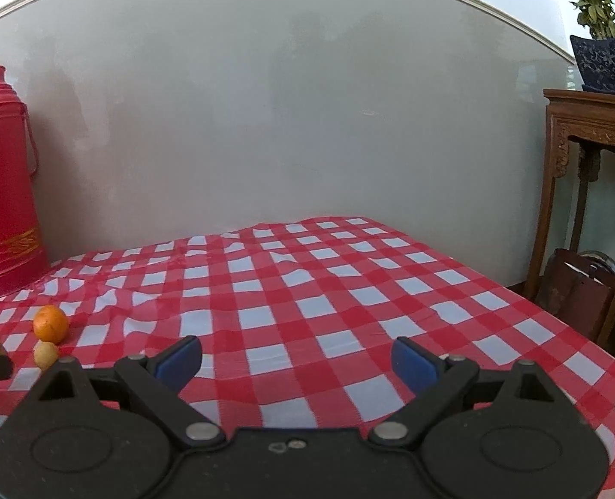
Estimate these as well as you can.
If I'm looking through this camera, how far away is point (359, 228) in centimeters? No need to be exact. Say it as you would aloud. Fifty-two centimetres.
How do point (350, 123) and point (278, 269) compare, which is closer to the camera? Point (278, 269).
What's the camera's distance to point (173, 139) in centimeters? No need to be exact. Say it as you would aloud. Forty-seven centimetres.
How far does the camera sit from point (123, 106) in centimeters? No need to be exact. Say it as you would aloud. Forty-three centimetres.
